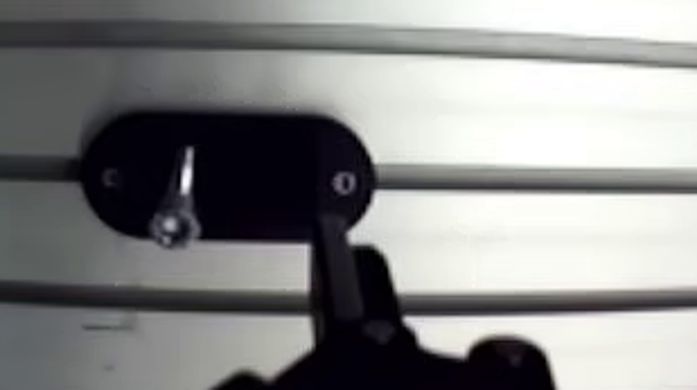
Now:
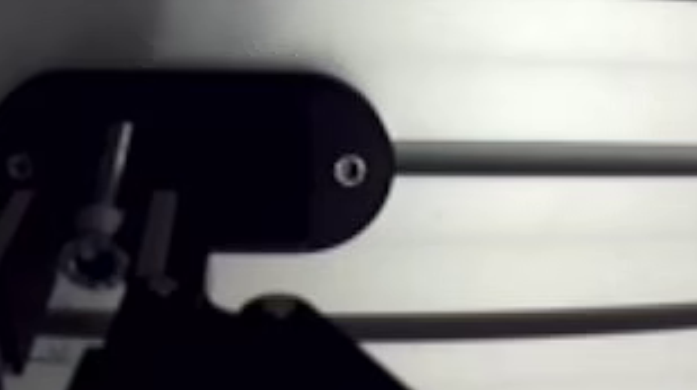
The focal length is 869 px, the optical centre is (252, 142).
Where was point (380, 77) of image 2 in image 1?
[367, 119]
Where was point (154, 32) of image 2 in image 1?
[209, 86]
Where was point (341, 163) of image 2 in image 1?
[338, 177]
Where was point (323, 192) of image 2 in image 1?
[322, 199]
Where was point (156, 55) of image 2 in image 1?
[211, 102]
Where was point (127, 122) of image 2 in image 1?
[190, 147]
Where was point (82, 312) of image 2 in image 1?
[149, 291]
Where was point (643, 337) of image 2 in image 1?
[571, 318]
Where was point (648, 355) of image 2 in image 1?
[576, 332]
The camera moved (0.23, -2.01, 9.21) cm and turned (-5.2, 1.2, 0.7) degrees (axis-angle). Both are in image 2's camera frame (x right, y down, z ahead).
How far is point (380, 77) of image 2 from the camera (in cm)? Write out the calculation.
Match in image 1: (367, 119)
Lens distortion: small
Corrected for the turn = (367, 119) rotated by (5.2, -1.2, -0.7) degrees = (348, 39)
Parallax in y = 39 - 77 = -38 px
Pixels from centre = 39 - 142 = -103 px
Depth = (focal length * move down - pixels from centre * move ahead) / parallax = (869 * (-2.01) - (-103) * 9.21) / (-38) = (-1746.69 - (-948.63)) / (-38) = -798.06 / (-38) = 21.0 cm
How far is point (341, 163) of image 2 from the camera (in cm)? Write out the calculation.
Match in image 1: (338, 177)
Lens distortion: small
Corrected for the turn = (338, 177) rotated by (5.2, -1.2, -0.7) degrees = (320, 97)
Parallax in y = 97 - 163 = -66 px
Pixels from centre = 97 - 142 = -45 px
Depth = (focal length * move down - pixels from centre * move ahead) / parallax = (869 * (-2.01) - (-45) * 9.21) / (-66) = (-1746.69 - (-414.45)) / (-66) = -1332.24 / (-66) = 20.2 cm
